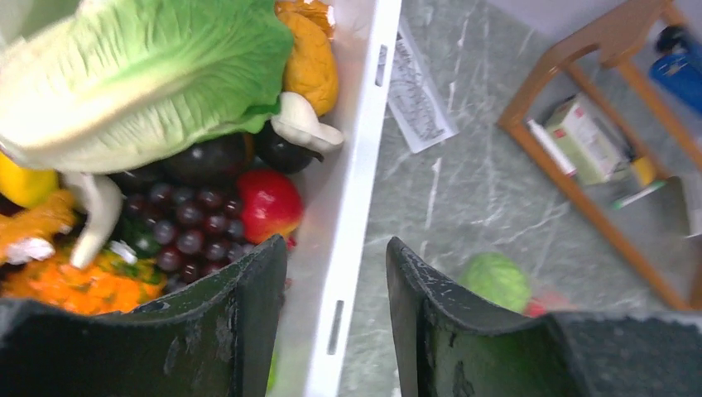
deeper object, the surface at (571, 302) vs the ribbed lettuce leaf located at (149, 74) = the surface at (571, 302)
camera range to the glossy red apple located at (269, 203) = 320 millimeters
further back: the surface at (170, 85) or the surface at (306, 294) = the surface at (306, 294)
camera-to-surface at (177, 91) distance = 195 millimeters
the surface at (613, 40) depth from viewpoint = 411 millimeters
